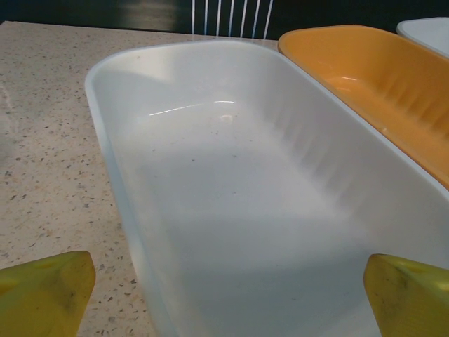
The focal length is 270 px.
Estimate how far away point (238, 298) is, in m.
0.159
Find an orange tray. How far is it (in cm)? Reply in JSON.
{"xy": [393, 81], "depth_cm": 31.3}
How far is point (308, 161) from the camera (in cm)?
22.8
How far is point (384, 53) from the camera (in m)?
0.312
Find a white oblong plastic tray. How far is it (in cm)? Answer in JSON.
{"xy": [259, 193], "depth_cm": 21.2}
